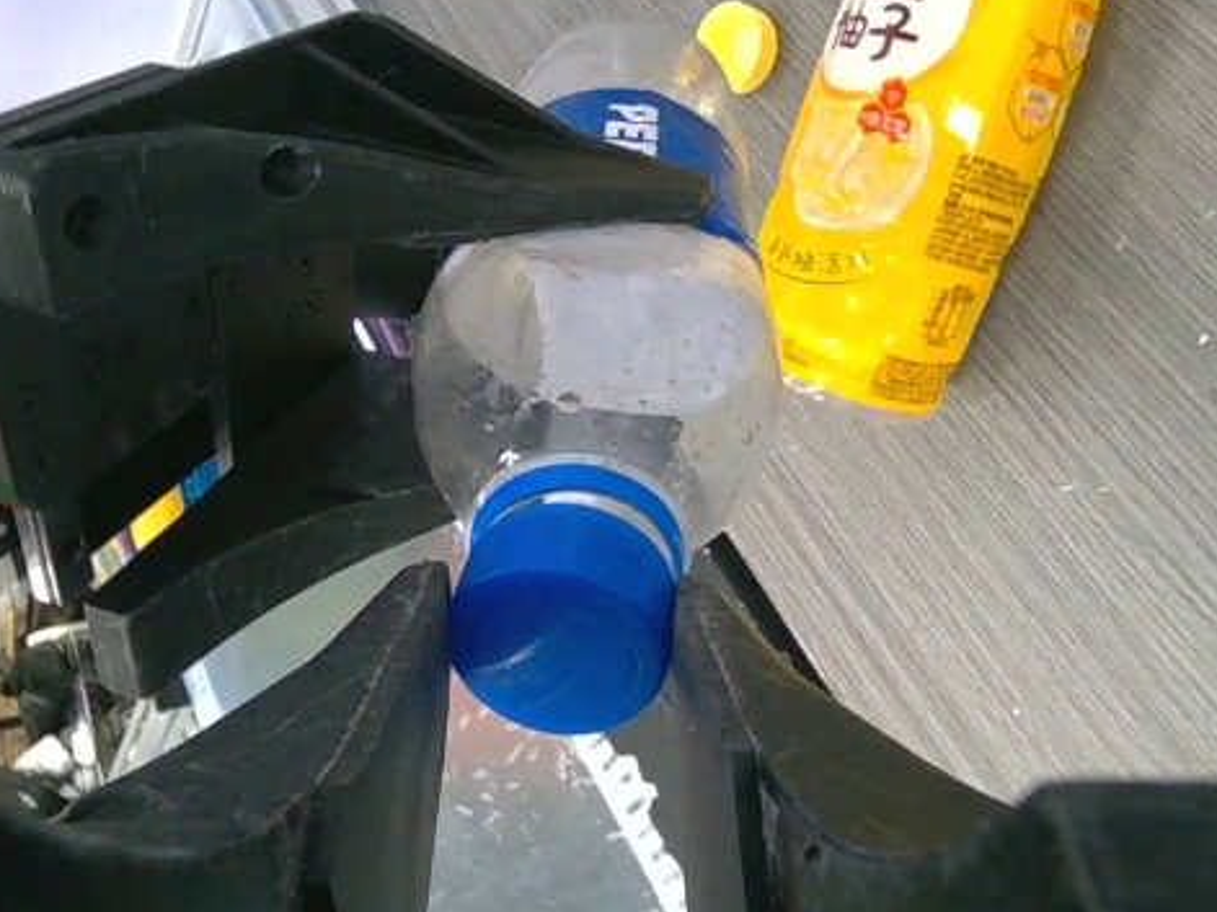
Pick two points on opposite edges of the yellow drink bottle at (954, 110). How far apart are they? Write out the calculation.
Actual span ~ 6.6 cm
Edges: (821, 62), (1052, 146)
Span in the image = sqrt((1052 - 821)**2 + (146 - 62)**2) = 246 px
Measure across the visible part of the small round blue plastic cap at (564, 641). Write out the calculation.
Actual span ~ 2.9 cm
Edges: (564, 505), (564, 732)
Span in the image = 732 - 505 = 227 px
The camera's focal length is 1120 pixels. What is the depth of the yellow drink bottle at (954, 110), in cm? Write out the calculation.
Depth = focal length * actual span / span in the image = 1120 * 6.6 / 246 = 30.0 cm
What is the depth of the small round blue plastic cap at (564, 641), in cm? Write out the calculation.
Depth = focal length * actual span / span in the image = 1120 * 2.9 / 227 = 14.3 cm
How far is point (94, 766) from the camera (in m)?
2.49
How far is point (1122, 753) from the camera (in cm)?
32.3
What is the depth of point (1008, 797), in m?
0.35
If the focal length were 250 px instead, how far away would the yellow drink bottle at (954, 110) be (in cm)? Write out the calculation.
Depth = focal length * actual span / span in the image = 250 * 6.6 / 246 = 6.7 cm
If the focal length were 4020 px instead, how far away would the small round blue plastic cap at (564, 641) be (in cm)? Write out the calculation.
Depth = focal length * actual span / span in the image = 4020 * 2.9 / 227 = 51.4 cm
